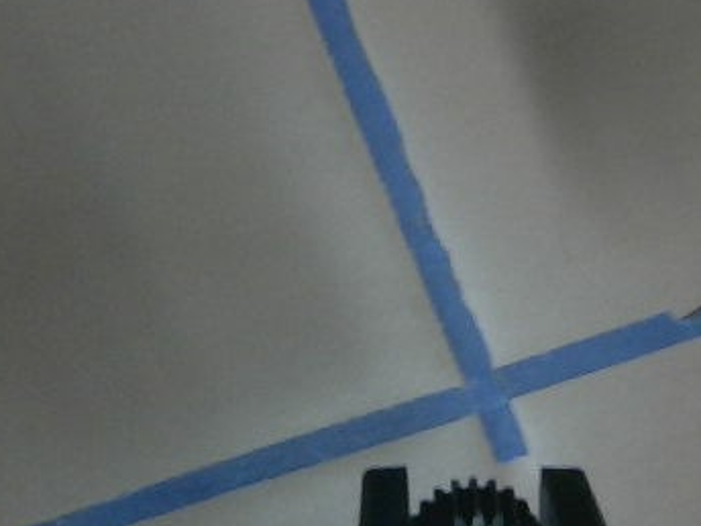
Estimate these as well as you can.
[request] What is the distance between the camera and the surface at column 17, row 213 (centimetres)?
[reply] Approximately 27.1 cm.
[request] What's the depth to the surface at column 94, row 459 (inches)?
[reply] Maybe 11.4 in.
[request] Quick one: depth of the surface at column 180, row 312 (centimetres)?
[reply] It's roughly 27.3 cm from the lens.
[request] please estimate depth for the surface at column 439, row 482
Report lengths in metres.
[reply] Close to 0.276 m.
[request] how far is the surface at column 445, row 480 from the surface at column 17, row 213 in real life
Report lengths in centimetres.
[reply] Looks like 14.2 cm.
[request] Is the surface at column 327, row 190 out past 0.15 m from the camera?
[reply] yes
